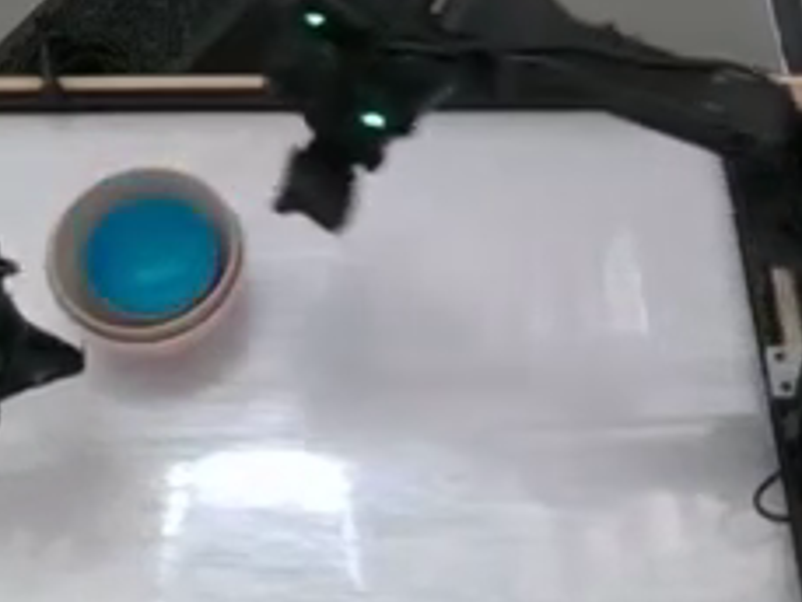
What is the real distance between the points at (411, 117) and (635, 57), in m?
0.17
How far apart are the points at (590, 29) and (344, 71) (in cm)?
19.0
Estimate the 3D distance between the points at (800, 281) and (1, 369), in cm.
58.5
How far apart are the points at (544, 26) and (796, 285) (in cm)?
27.5
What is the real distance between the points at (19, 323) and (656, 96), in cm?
50.0
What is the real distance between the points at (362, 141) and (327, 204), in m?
0.07
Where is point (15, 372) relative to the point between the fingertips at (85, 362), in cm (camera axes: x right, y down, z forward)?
-4.9, 0.5, -3.0
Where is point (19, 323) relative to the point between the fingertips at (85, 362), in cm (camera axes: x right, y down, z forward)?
-4.7, -3.3, -2.6
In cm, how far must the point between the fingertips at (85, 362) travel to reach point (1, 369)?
8.3
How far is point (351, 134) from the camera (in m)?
0.83
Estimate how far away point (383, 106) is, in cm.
80.2
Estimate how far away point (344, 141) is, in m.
0.83
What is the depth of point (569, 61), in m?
0.71
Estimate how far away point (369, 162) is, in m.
0.84
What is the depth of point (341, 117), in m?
0.82
